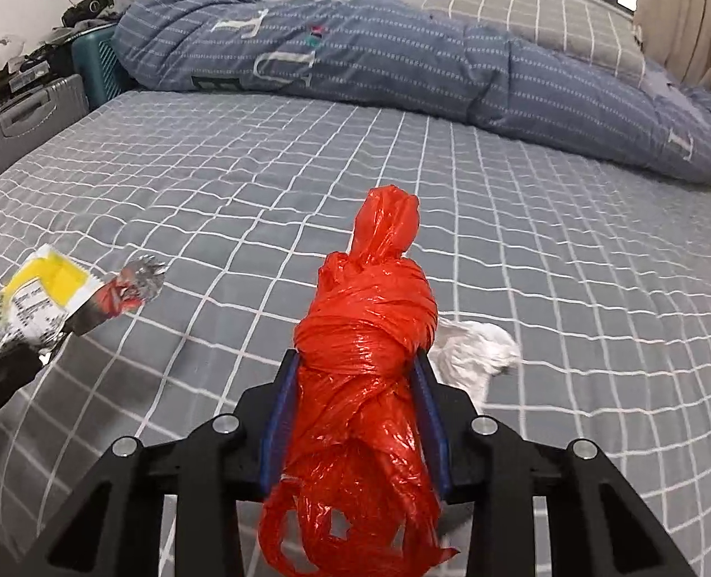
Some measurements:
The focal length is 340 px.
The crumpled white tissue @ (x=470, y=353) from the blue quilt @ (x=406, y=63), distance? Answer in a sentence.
I'd say 58 cm.
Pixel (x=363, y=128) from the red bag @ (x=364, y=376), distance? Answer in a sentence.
I'd say 55 cm.
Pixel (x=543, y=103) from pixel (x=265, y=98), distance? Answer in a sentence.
I'd say 59 cm.
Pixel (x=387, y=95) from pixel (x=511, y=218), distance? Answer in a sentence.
I'd say 40 cm.
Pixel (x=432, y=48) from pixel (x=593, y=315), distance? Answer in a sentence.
I'd say 55 cm.
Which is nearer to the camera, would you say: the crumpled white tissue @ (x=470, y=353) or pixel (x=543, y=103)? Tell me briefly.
The crumpled white tissue @ (x=470, y=353), I think.
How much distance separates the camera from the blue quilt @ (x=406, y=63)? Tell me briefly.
Looks like 55 cm.
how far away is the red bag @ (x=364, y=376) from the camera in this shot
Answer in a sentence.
That's 10 cm.
